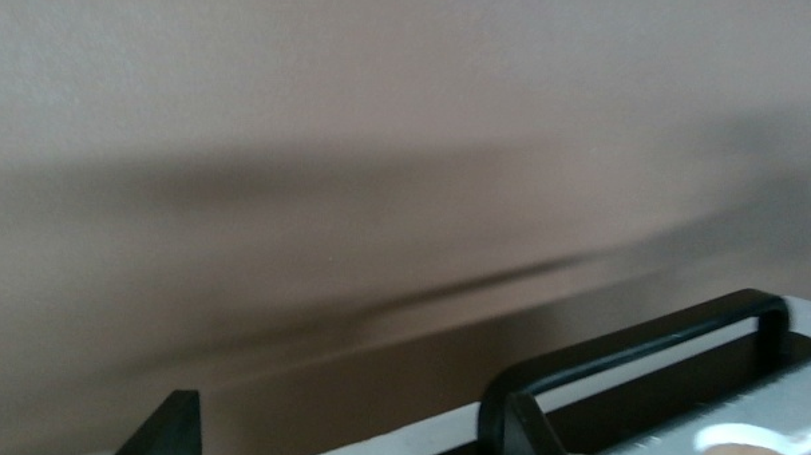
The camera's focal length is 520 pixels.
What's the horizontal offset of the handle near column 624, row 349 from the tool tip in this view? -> 10.3 centimetres to the right
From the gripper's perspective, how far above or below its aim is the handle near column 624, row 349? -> 0.4 centimetres up
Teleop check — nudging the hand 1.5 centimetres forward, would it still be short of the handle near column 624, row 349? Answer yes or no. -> yes
